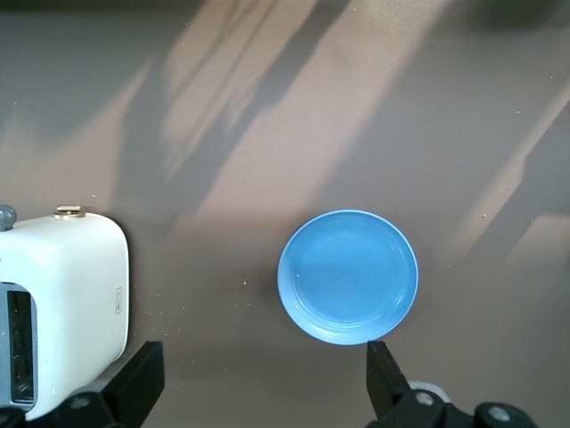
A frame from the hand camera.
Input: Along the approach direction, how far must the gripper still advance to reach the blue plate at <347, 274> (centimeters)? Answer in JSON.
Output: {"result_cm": 34.2}
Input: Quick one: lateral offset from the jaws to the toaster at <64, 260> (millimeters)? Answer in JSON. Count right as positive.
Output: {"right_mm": -236}
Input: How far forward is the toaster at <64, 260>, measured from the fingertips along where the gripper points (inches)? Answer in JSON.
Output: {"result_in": 8.3}
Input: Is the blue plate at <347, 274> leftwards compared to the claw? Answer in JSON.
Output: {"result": false}
